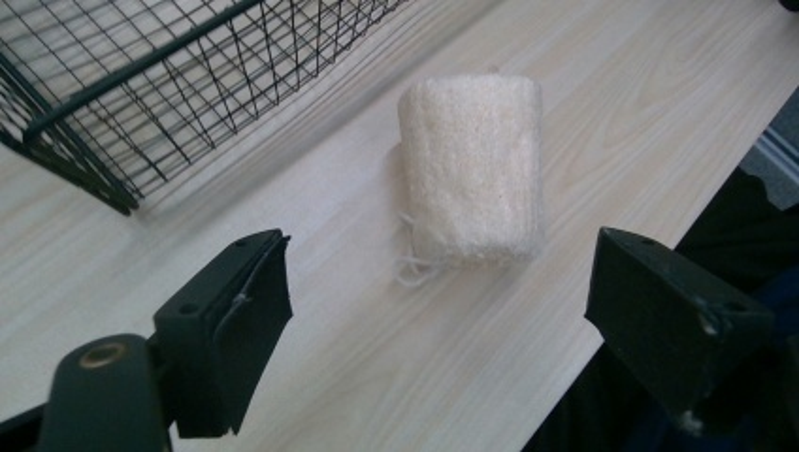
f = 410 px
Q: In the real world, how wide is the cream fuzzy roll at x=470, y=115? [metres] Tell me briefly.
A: Something like 0.057 metres.
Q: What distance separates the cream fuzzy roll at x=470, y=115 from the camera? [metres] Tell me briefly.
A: Looks like 0.166 metres.
